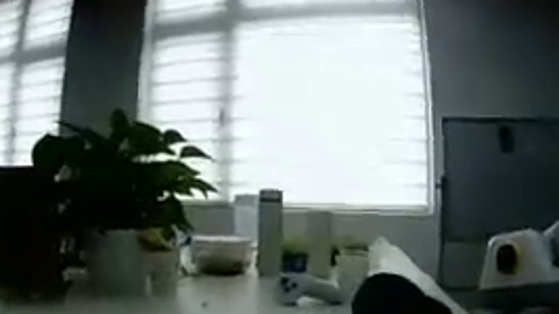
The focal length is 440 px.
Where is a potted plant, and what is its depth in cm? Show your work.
Pixel: (122, 181)
Endpoints: (63, 226), (194, 165)
Size in pixels = √((194 − 63)² + (226 − 165)²) = 145 px
Actual size ≈ 30.2 cm
Depth = focal length × actual size ÷ size in pixels = 440 × 30.2 ÷ 145 = 91.6 cm
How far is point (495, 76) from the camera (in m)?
2.112
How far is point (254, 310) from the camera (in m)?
0.767
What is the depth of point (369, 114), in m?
2.371
